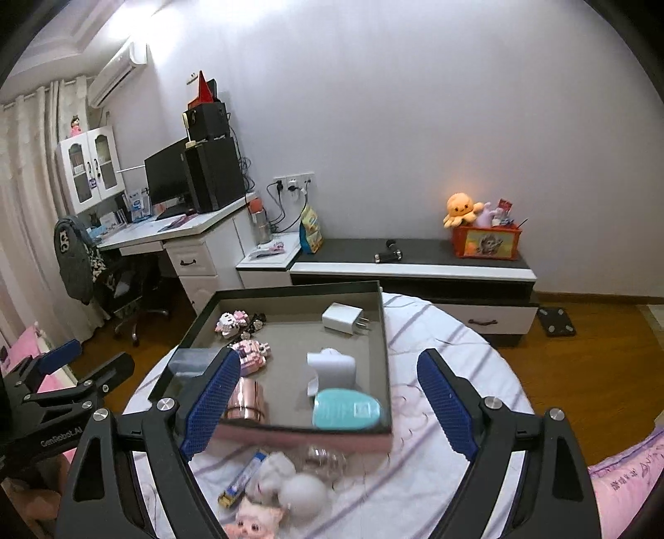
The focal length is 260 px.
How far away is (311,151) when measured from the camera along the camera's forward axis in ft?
3.980

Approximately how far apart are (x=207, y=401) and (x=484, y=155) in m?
1.391

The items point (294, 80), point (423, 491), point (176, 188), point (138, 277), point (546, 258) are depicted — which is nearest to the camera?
point (423, 491)

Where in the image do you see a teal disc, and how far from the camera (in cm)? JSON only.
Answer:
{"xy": [346, 408], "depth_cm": 22.9}

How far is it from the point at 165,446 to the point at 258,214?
1.418 metres

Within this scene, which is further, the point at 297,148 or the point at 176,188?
the point at 176,188

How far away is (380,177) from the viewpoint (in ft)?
3.932

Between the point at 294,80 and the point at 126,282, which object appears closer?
the point at 294,80

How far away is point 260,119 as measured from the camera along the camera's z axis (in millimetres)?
1163

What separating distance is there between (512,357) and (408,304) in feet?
3.419

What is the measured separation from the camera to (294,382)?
306 millimetres

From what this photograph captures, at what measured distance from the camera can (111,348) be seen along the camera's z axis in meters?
1.448

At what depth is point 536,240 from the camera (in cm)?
108.2

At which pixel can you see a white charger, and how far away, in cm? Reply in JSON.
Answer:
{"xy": [344, 318], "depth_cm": 36.4}

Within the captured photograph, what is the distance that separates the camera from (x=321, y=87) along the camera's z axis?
1000mm

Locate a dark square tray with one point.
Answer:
(379, 331)

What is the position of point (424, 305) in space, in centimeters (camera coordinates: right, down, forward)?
(15.7, 3.4, 39.3)

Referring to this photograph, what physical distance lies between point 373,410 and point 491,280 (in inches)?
38.15

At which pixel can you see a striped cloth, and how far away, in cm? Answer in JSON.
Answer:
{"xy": [418, 437], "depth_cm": 21.9}

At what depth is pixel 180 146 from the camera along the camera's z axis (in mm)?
1185

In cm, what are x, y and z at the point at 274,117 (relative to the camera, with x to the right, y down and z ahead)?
(-28.4, -89.8, 114.3)

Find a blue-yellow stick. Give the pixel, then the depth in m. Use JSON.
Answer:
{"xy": [243, 481], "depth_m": 0.187}

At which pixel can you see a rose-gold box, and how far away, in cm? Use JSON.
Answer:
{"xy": [245, 400], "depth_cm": 24.3}
